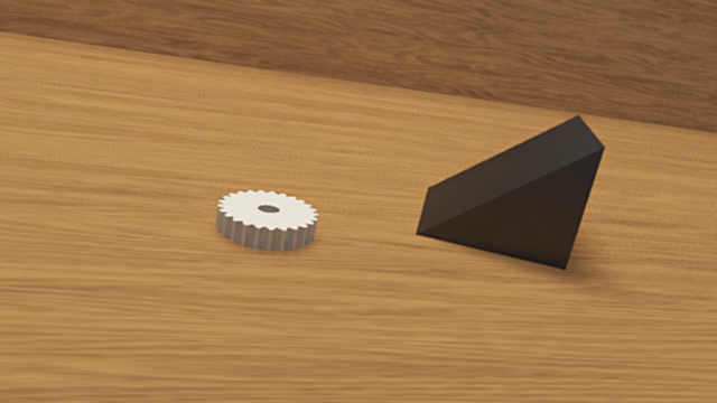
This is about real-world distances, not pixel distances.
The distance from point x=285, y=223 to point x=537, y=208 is 14.2 centimetres.
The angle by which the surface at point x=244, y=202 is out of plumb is 90°.
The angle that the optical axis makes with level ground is 20°.
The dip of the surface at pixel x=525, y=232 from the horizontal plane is 90°.
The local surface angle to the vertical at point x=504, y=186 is 50°.
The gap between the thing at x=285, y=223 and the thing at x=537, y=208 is 6.3 centimetres.
